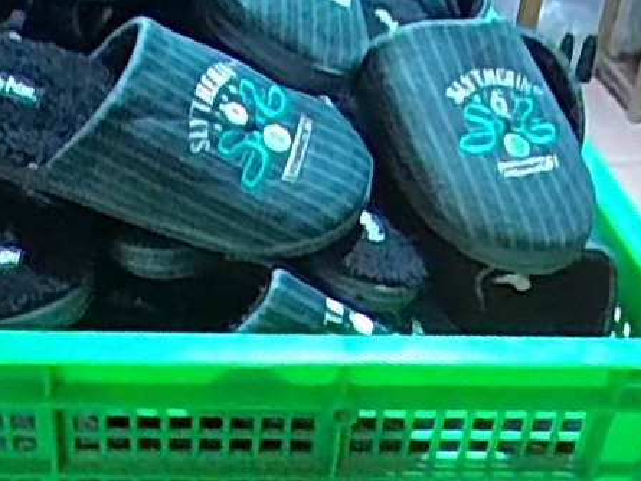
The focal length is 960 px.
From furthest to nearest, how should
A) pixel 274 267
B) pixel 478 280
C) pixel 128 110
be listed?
pixel 478 280, pixel 274 267, pixel 128 110

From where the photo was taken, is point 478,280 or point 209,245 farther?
point 478,280

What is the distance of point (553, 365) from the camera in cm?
51.8

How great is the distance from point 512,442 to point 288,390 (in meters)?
0.148

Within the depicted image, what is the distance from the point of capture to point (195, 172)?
50.0 centimetres

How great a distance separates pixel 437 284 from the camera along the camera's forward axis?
2.082 feet

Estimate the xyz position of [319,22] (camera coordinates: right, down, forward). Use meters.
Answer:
(-0.001, -0.124, 0.546)

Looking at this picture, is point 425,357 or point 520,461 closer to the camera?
point 425,357

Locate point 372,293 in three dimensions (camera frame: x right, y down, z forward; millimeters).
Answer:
(30, 30, 552)

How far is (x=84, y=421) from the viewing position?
0.526 meters

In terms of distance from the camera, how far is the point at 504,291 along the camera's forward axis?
65.4cm

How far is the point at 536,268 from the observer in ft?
1.890

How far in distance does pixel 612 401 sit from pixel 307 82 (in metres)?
0.249

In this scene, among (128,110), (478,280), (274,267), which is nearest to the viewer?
(128,110)

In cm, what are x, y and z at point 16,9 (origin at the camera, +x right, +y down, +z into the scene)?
(-20.1, -15.3, 62.5)

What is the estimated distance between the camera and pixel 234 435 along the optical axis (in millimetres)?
545

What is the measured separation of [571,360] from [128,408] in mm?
241

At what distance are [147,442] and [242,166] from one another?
0.546ft

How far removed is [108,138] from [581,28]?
2.008 metres

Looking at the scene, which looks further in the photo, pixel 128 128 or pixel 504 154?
pixel 504 154

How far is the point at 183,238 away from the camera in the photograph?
52.9cm

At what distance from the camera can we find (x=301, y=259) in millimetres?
539

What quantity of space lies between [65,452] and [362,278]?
0.196 meters
